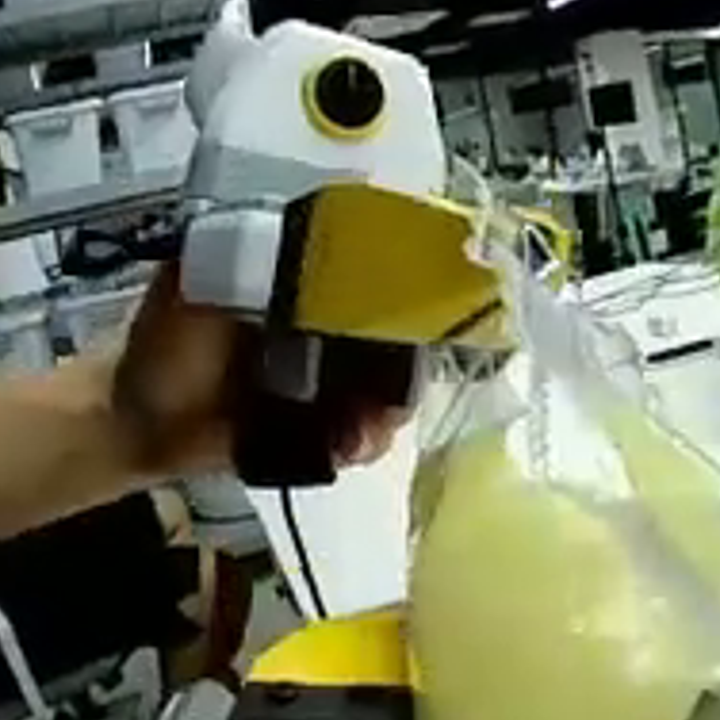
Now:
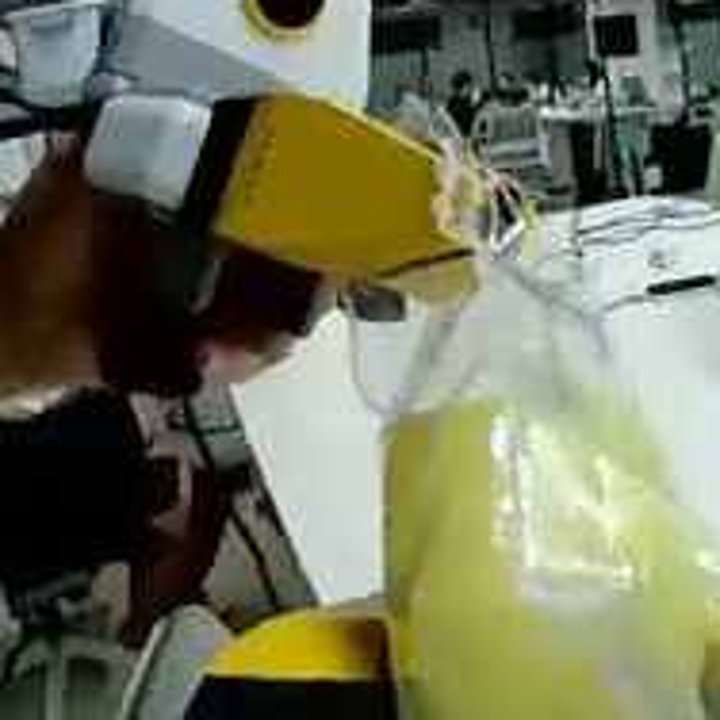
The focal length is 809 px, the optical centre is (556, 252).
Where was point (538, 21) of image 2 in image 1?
[534, 94]
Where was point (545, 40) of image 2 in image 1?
[543, 113]
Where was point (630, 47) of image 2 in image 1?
[627, 115]
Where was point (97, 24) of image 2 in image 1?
[96, 126]
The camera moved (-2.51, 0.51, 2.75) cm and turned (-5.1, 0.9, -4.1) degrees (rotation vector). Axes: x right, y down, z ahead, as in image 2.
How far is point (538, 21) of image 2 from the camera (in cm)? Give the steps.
In image 1: (534, 94)
Lens distortion: too large to triangulate
Estimated depth ≈ 615.5 cm
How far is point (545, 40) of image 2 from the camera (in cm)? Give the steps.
In image 1: (543, 113)
Lens distortion: small
With the camera's turn undone = (543, 113) rotated by (5.1, -0.9, 4.1) degrees = (543, 36)
Shift in y = 36 − 40 = -4 px, too small to triangulate
Estimated depth ≈ 619.0 cm
